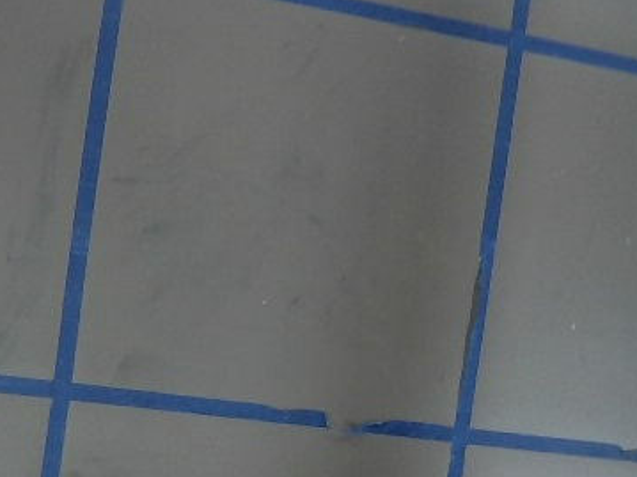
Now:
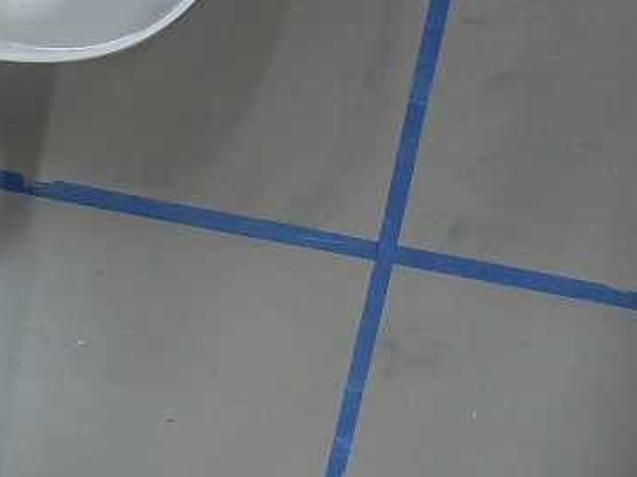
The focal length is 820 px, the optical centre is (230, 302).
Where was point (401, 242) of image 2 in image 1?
[75, 379]
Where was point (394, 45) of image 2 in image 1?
[52, 201]
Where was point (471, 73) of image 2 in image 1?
[125, 224]
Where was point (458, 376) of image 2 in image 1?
out of view
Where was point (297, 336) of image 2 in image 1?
out of view
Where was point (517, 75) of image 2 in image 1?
[167, 224]
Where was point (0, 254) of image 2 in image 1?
out of view
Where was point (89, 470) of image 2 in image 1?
out of view
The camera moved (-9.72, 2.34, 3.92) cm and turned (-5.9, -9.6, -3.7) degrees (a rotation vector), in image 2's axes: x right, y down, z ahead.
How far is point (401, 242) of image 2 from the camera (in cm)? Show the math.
Match in image 1: (75, 379)
Lens distortion: small
Corrected for the turn = (75, 379) rotated by (5.9, 9.6, 3.7) degrees = (213, 288)
Shift in x = 213 - 401 = -188 px
Pixels from centre = 213 - 230 = -17 px
Depth = (focal length * move right - pixels from centre * move ahead) / shift = (820 * (-9.72) - (-17) * 3.92) / (-188) = (-7970.4 - (-66.64)) / (-188) = -7903.76 / (-188) = 42.0 cm
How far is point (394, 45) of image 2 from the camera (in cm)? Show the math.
Match in image 1: (52, 201)
Lens distortion: small
Corrected for the turn = (52, 201) rotated by (5.9, 9.6, 3.7) degrees = (200, 110)
Shift in x = 200 - 394 = -194 px
Pixels from centre = 200 - 230 = -30 px
Depth = (focal length * move right - pixels from centre * move ahead) / shift = (820 * (-9.72) - (-30) * 3.92) / (-194) = (-7970.4 - (-117.6)) / (-194) = -7852.8 / (-194) = 40.5 cm
